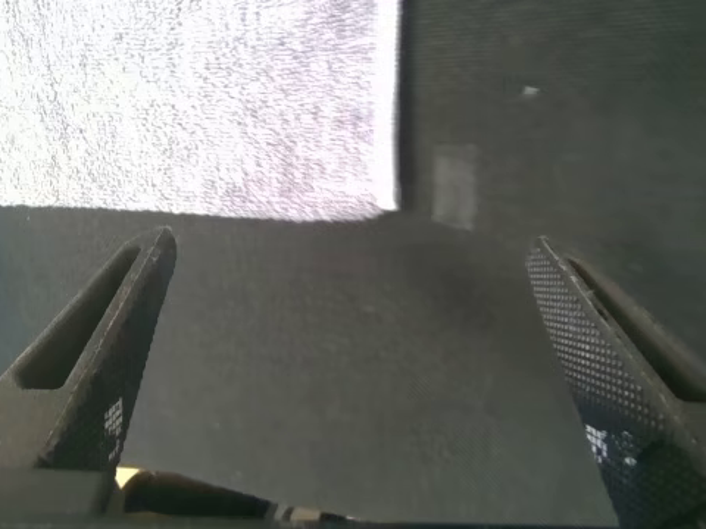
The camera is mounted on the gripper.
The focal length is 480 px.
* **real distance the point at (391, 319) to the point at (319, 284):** 34 mm
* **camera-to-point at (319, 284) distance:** 207 mm
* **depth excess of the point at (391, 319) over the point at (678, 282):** 33 mm
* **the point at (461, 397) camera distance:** 209 mm
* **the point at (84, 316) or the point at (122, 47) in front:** The point at (84, 316)
